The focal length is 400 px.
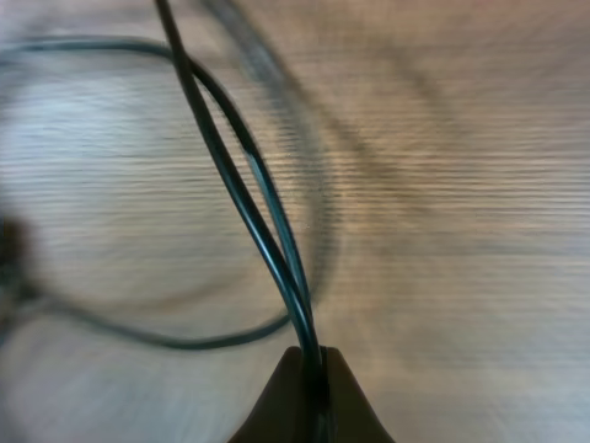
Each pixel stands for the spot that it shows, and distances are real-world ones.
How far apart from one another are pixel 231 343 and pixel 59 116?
0.297 ft

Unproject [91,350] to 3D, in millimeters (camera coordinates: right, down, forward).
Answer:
(-70, 45, 141)

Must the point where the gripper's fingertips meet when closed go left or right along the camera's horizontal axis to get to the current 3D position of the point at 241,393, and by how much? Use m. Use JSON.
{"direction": "left", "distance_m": 0.022}

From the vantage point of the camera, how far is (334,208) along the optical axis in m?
0.121

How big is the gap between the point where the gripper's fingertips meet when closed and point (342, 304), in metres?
0.034

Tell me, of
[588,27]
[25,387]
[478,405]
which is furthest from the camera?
[25,387]

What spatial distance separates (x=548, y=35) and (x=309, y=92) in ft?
0.222

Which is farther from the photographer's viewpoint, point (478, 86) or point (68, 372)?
point (68, 372)

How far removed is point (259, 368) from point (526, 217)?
9.7 cm

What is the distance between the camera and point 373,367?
128 millimetres

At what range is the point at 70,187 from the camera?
0.430 ft

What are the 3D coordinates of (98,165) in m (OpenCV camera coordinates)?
(-0.062, -0.018, 0.129)

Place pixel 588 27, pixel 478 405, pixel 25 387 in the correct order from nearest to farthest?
1. pixel 588 27
2. pixel 478 405
3. pixel 25 387

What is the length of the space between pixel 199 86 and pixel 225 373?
0.093 m

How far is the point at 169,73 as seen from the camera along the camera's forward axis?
0.120m

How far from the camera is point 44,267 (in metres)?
0.137

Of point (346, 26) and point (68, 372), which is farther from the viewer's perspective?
point (68, 372)

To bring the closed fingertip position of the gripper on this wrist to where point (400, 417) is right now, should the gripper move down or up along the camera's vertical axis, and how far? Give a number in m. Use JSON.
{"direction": "down", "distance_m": 0.031}

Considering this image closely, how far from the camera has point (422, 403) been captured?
0.129 meters

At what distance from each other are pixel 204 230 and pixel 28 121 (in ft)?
0.215

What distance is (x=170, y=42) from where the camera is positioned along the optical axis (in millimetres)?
119

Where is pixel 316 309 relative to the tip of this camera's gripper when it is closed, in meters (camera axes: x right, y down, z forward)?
(0.003, -0.006, 0.033)

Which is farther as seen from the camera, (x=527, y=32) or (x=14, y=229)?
(x=14, y=229)

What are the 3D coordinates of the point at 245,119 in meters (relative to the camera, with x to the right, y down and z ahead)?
(-0.015, -0.030, 0.120)

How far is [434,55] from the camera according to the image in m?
0.110

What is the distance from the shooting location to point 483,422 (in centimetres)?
12.7

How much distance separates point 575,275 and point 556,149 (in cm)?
3.8
